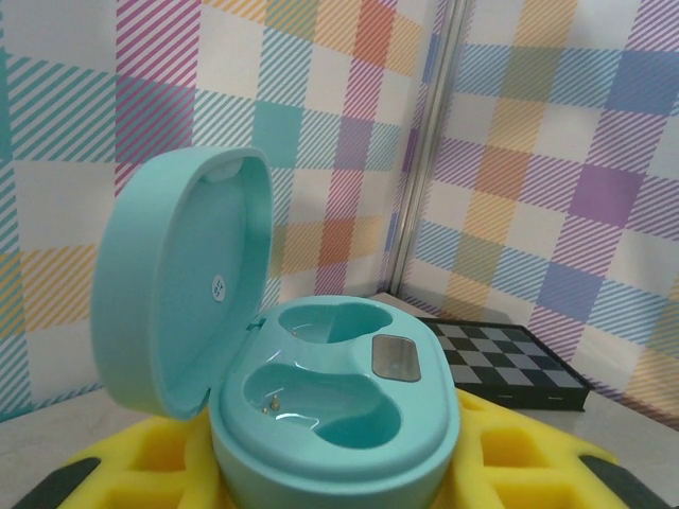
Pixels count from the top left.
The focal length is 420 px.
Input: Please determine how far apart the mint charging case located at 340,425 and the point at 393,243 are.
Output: Somewhere around 87.1 centimetres.
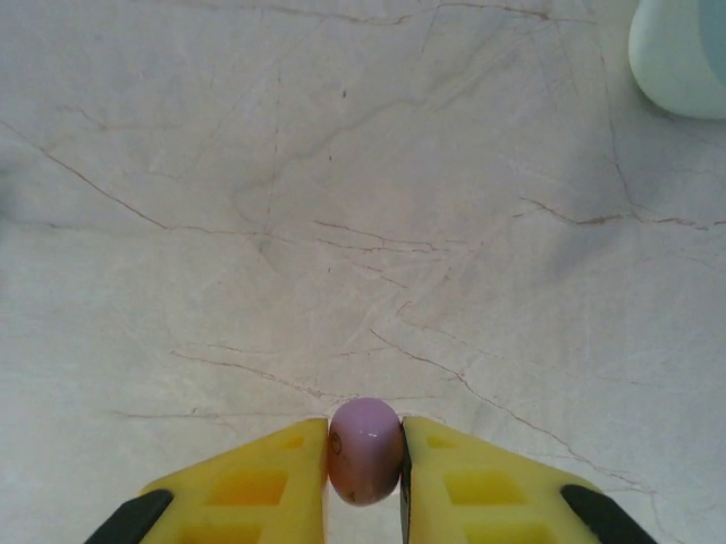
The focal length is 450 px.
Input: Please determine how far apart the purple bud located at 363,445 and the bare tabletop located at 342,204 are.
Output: Somewhere around 5.7 centimetres.
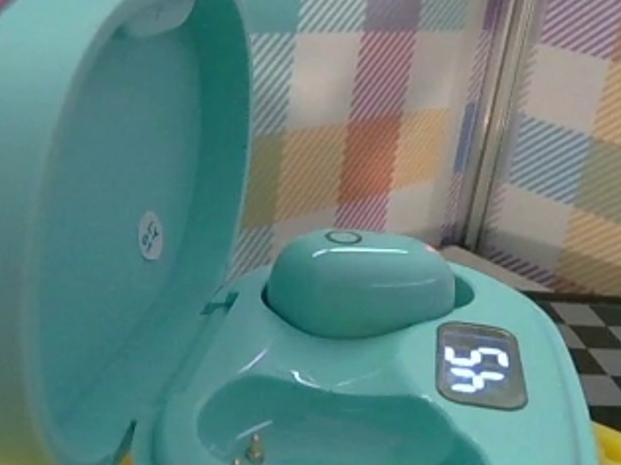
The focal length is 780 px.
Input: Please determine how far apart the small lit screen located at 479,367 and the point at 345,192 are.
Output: Somewhere around 71.8 centimetres.
